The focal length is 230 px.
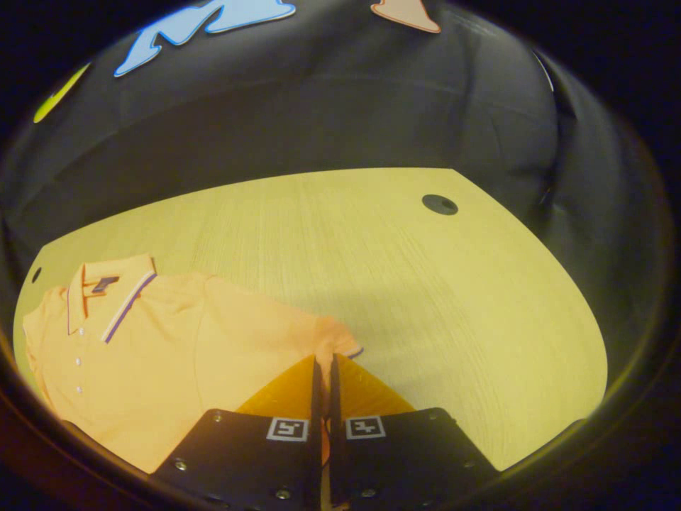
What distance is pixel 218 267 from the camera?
186 mm

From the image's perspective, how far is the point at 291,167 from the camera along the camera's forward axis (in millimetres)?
351

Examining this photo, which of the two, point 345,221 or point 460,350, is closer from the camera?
point 460,350

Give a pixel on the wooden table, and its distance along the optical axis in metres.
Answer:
(408, 284), 0.181 metres

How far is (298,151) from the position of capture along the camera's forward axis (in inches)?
13.17

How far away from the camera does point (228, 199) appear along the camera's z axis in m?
0.282

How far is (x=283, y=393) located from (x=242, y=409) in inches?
0.94

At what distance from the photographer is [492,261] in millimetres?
204

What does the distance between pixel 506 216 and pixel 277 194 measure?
0.344 m

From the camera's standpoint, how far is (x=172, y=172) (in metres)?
0.285

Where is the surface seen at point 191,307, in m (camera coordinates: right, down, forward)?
(-0.127, 0.050, 0.159)

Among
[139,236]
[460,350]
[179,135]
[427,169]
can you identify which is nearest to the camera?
[460,350]

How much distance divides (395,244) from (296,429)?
0.192 meters

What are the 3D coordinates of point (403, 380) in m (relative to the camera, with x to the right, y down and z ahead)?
(0.042, 0.090, 0.121)

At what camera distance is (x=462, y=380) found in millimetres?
118

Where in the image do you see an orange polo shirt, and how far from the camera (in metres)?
(167, 355), 0.123 metres

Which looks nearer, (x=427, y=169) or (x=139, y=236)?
(x=139, y=236)

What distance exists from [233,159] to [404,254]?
1.022 ft

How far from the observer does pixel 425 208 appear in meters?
0.272
